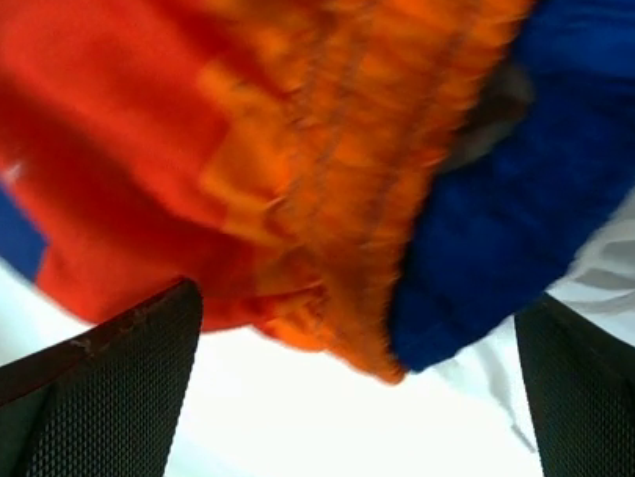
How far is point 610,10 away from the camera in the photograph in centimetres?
9.3

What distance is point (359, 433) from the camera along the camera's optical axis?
0.276 meters

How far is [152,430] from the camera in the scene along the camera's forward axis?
12.5cm

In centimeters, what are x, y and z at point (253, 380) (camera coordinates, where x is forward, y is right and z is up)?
(30.2, -3.0, -6.8)

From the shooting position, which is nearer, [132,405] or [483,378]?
[132,405]

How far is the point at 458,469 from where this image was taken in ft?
0.822

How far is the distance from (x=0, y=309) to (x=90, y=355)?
0.380 m

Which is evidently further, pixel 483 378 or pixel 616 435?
pixel 483 378

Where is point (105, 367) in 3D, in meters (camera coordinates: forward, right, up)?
(0.104, -0.034, -0.021)

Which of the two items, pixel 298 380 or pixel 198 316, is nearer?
pixel 198 316

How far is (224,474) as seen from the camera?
38.0 centimetres

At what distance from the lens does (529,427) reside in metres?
0.213

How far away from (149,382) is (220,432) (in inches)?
9.65

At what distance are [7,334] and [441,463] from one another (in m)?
0.336

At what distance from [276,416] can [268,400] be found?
1.1 centimetres

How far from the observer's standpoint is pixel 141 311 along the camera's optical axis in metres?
0.127

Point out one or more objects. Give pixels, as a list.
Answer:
- gathered waistband [383,113]

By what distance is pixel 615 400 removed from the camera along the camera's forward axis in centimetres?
8.3
